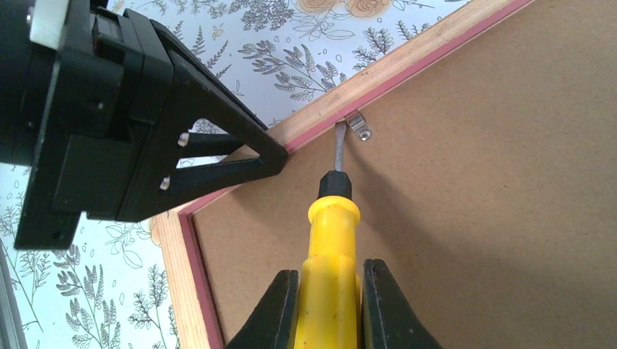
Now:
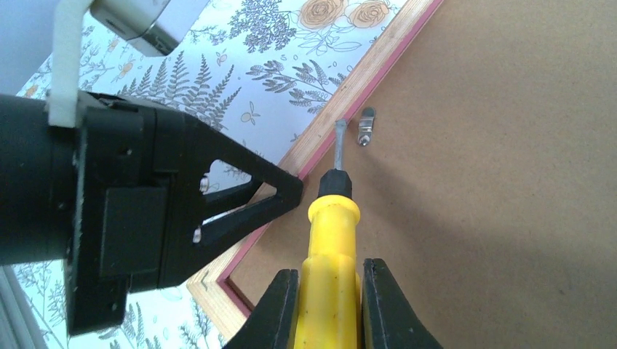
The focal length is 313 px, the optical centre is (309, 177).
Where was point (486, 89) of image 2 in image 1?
[466, 96]
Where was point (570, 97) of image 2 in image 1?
[548, 114]
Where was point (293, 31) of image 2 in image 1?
[291, 13]
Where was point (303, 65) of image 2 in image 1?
[293, 48]
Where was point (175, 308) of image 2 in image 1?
[134, 275]
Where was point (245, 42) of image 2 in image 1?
[243, 19]
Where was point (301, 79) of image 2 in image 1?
[289, 63]
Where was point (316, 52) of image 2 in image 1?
[309, 37]
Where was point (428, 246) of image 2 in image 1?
[378, 249]
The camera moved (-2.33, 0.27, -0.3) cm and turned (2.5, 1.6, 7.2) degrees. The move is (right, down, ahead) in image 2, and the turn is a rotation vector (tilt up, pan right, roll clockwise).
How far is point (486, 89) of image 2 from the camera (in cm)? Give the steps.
Same point in image 1: (466, 96)
Lens distortion: small
Corrected for the turn = (466, 96) rotated by (-2.5, -1.6, -7.2) degrees = (443, 93)
Disparity in x = 443 − 486 = -43 px
Pixels from centre = 443 − 309 = 134 px
Depth = (focal length × move right − pixels from centre × move ahead) ÷ disparity = (313 × (-2.33) − 134 × (-0.3)) ÷ (-43) = (-729.29 − (-40.2)) ÷ (-43) = -689.09 ÷ (-43) = 16.0 cm
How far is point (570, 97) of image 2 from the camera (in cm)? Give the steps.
Same point in image 1: (548, 114)
Lens distortion: small
Corrected for the turn = (548, 114) rotated by (-2.5, -1.6, -7.2) degrees = (524, 101)
Disparity in x = 524 − 570 = -46 px
Pixels from centre = 524 − 309 = 215 px
Depth = (focal length × move right − pixels from centre × move ahead) ÷ disparity = (313 × (-2.33) − 215 × (-0.3)) ÷ (-46) = (-729.29 − (-64.5)) ÷ (-46) = -664.79 ÷ (-46) = 14.5 cm
